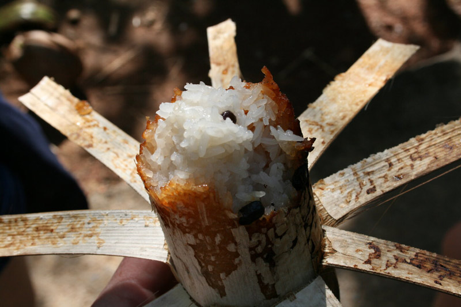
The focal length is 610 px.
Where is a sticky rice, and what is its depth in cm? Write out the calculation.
Position in the image: (227, 143)
Edges: (150, 129), (303, 162)
Apparent size = √((303 − 150)² + (162 − 129)²) = 157 px
True size ≈ 3.6 cm
Depth = focal length × true size / apparent size = 610 × 3.6 / 157 = 14.0 cm
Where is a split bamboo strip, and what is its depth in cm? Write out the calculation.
Position in the image: (87, 129)
Edges: (34, 87), (148, 196)
Apparent size = √((148 − 34)² + (196 − 87)²) = 158 px
True size ≈ 5.0 cm
Depth = focal length × true size / apparent size = 610 × 5.0 / 158 = 19.3 cm
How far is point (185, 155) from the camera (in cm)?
13.9
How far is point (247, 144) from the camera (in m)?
0.14
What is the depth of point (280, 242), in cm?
14.9
